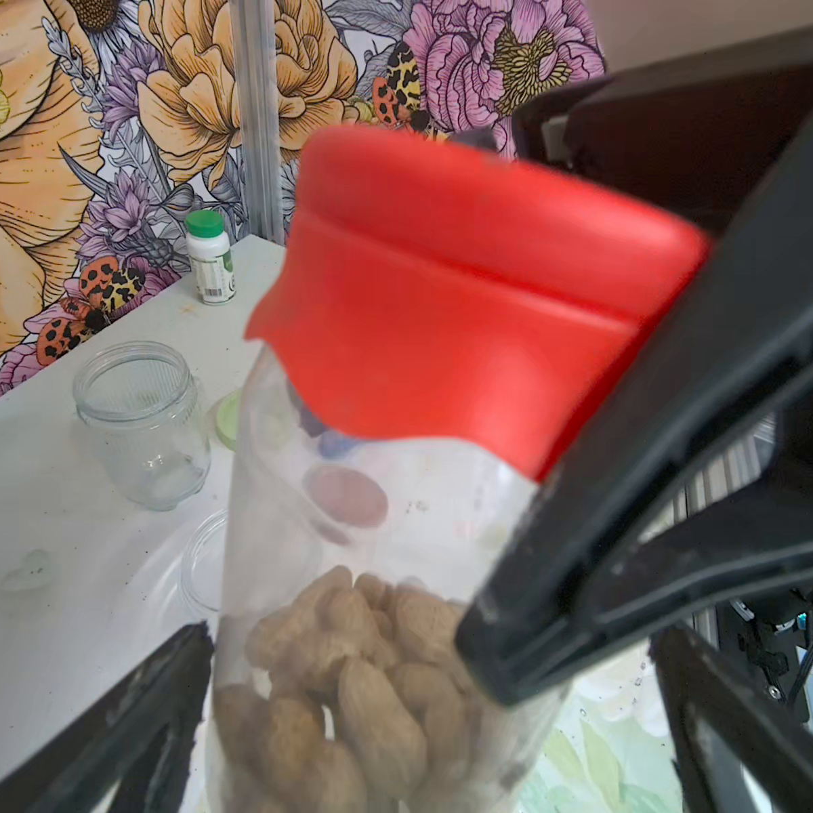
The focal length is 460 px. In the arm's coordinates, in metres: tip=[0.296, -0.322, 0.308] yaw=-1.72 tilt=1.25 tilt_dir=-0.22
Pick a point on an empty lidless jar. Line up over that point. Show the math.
Empty lidless jar: at (143, 422)
Spot straight below the gripper: (350, 803)
Gap right in the image ~ -0.181 m
Gap up in the image ~ 0.189 m
Image right, in the arm's axes = (cos(yaw), sin(yaw)) = (cos(-1.72), sin(-1.72)) = (-0.149, -0.989)
Image up, in the arm's axes = (-sin(yaw), cos(yaw)) = (0.989, -0.149)
Move = gap right * image right + gap up * image up = -0.181 * (-0.149, -0.989) + 0.189 * (0.989, -0.149) = (0.214, 0.151) m
Target = tip + move = (0.296, -0.322) + (0.214, 0.151) = (0.510, -0.171) m
Distance to move = sqrt(0.214**2 + 0.151**2) = 0.262 m
Lined up to begin with (within 0.02 m)? 0.262 >= 0.02, so no
